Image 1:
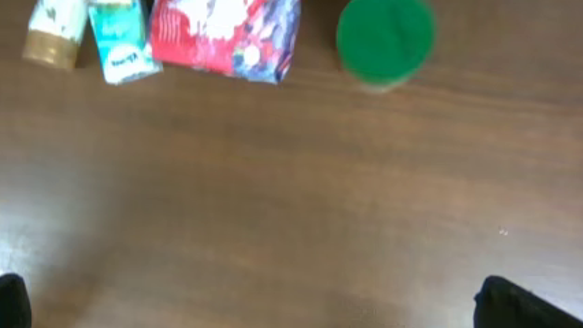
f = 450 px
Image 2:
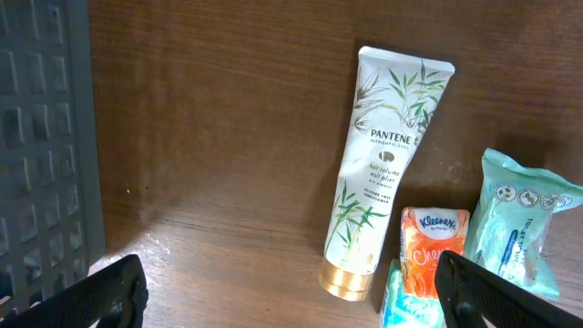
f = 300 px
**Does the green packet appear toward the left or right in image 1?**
left

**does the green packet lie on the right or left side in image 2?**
right

